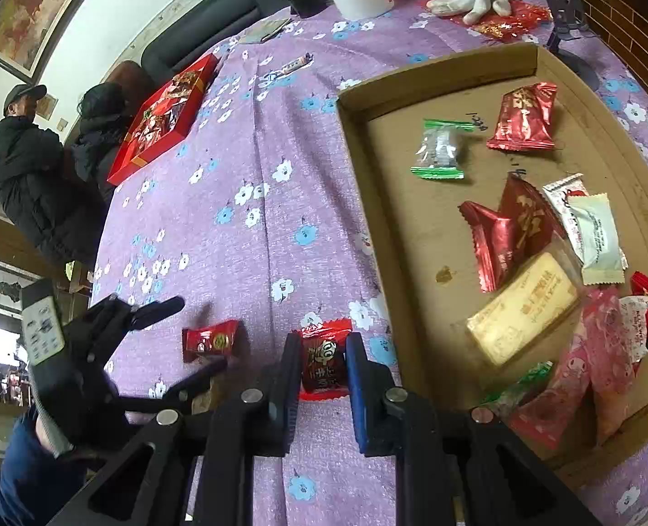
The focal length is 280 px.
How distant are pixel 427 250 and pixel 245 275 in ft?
0.506

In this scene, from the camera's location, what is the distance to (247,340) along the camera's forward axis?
0.724ft

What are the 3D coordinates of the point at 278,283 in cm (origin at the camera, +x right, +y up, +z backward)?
(-3.7, -1.6, -22.3)

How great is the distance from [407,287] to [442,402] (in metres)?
0.076

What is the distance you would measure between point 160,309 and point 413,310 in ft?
0.679

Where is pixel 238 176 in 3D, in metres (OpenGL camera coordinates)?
(-0.094, 0.096, -0.289)

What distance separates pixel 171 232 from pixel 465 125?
341 mm

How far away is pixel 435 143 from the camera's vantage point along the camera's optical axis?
0.171 m

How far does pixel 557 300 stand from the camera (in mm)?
115

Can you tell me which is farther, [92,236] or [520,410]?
[92,236]

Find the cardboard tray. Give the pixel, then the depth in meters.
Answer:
(358, 166), 0.185 meters

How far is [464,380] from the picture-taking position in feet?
0.462

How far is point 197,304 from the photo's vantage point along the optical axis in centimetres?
26.1

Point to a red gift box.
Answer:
[162,116]

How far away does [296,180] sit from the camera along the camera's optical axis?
244 mm

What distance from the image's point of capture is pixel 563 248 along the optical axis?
0.121 meters

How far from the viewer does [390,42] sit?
253mm

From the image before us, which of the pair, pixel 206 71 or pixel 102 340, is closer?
pixel 102 340

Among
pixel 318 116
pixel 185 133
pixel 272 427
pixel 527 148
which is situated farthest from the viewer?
pixel 185 133
